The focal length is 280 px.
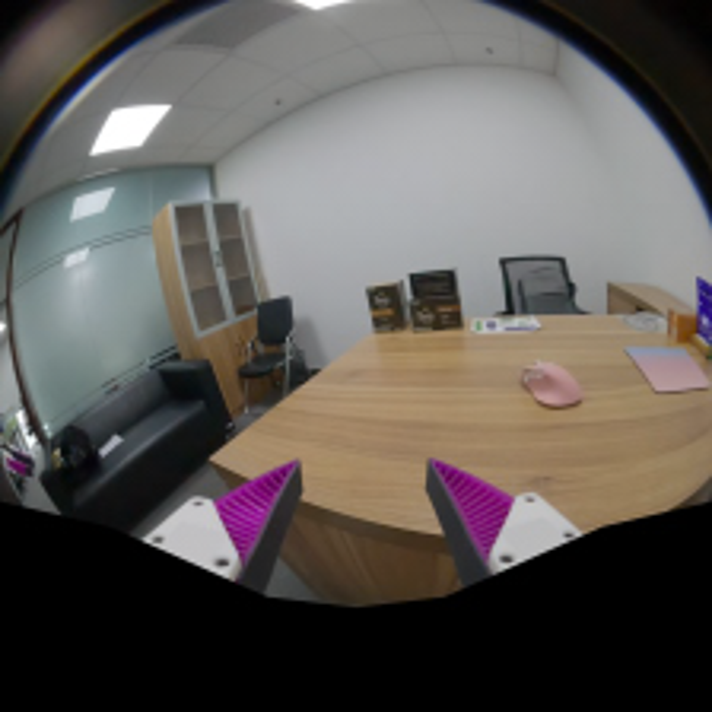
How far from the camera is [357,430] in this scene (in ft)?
1.303

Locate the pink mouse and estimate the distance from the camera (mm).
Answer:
(554,386), 326 mm

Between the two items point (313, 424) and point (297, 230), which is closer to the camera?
point (313, 424)

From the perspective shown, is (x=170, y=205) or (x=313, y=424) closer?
(x=313, y=424)

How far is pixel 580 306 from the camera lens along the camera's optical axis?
145.4 centimetres

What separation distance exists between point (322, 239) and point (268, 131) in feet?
4.613

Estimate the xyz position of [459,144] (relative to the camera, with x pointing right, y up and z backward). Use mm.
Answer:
(722, 1482, -1422)

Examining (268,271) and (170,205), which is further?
(268,271)

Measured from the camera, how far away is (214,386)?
5.354ft

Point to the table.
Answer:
(414,414)

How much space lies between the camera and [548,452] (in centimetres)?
24.9

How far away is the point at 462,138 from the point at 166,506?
308.3 centimetres

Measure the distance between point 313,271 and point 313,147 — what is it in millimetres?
1150

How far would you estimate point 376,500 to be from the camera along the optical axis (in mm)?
262

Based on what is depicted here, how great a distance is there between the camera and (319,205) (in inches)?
81.20

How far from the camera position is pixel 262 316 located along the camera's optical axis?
237.4 cm

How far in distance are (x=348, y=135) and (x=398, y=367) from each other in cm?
213.3

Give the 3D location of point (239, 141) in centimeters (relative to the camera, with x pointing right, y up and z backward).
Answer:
(-125.9, 231.0, -210.4)

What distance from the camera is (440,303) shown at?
0.742 m
